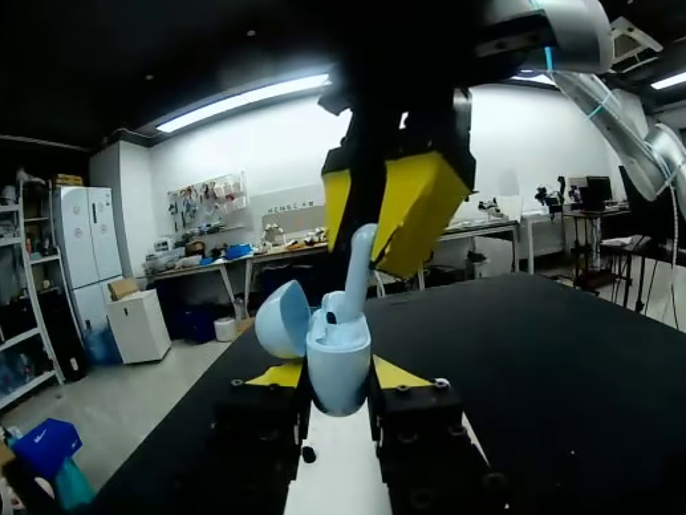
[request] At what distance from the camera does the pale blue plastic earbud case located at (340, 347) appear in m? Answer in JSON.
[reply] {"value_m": 0.09}
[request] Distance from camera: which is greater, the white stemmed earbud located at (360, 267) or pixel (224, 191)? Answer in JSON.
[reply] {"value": "pixel (224, 191)"}
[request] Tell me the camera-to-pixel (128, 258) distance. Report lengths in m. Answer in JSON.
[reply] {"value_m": 2.62}
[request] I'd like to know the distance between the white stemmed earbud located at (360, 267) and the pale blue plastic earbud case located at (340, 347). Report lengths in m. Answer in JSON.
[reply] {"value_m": 0.03}
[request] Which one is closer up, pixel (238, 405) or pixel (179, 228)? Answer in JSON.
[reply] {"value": "pixel (238, 405)"}
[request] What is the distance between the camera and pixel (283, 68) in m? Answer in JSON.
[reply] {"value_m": 2.53}
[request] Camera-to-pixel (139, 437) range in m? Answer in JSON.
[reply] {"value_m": 1.02}
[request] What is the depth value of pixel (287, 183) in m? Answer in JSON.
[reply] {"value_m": 3.08}
